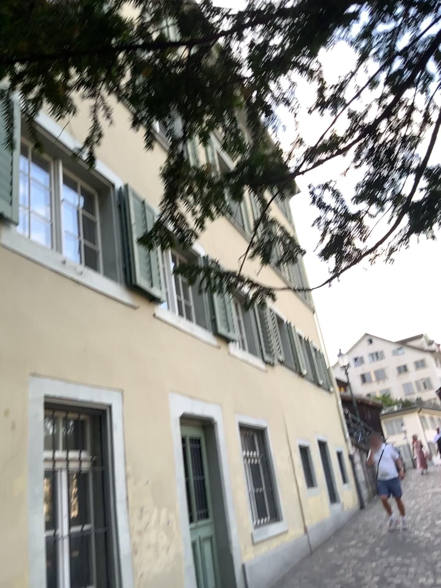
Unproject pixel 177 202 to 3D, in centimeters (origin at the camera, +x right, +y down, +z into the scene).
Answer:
(-11, -22, 118)

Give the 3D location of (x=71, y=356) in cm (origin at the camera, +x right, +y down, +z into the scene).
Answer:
(-121, 51, 395)

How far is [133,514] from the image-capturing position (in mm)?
4160

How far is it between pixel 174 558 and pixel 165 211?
4249 mm

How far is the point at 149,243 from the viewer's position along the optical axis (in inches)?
49.2

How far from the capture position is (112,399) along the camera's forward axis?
4246 mm

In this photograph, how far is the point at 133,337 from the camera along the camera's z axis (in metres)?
4.94

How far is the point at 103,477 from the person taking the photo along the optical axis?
13.3ft

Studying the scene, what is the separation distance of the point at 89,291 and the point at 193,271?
2.90 metres

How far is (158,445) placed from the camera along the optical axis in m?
4.77

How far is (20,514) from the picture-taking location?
10.0ft

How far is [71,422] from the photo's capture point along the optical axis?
3.93m

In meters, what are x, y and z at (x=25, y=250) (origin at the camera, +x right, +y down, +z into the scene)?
(-1.49, -0.32, 3.73)

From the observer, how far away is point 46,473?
3633 millimetres
